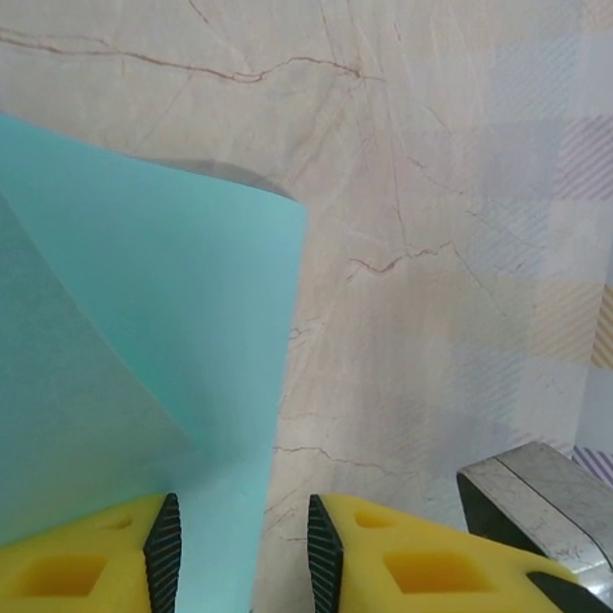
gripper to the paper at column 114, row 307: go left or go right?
left
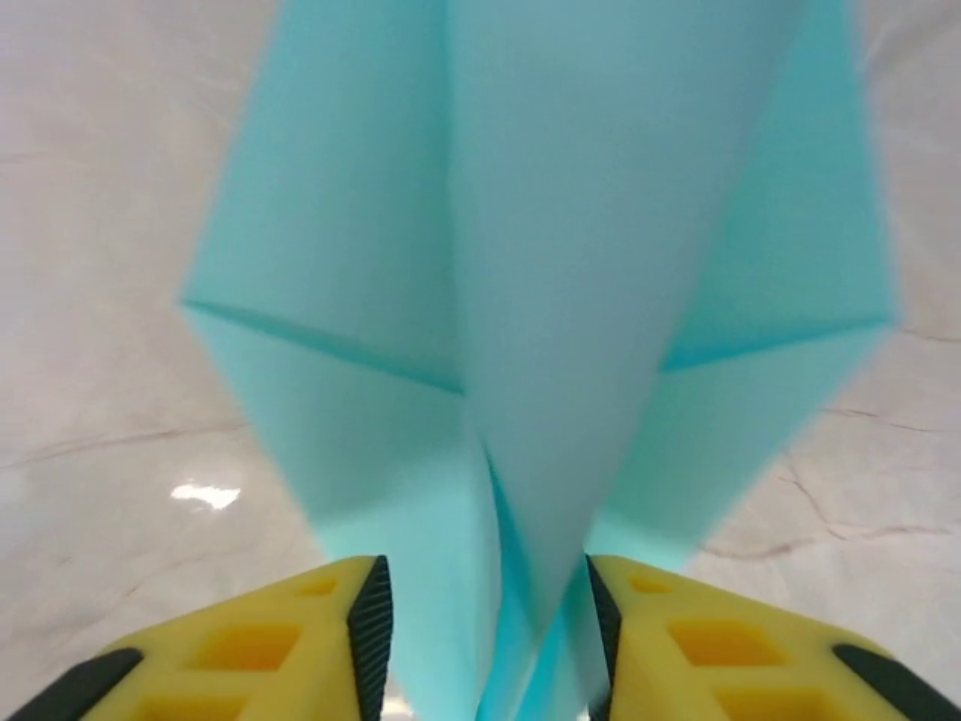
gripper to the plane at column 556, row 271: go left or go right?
right
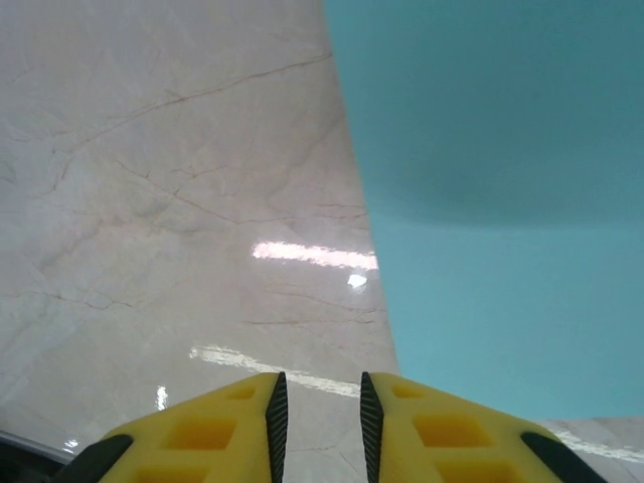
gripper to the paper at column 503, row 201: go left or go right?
right
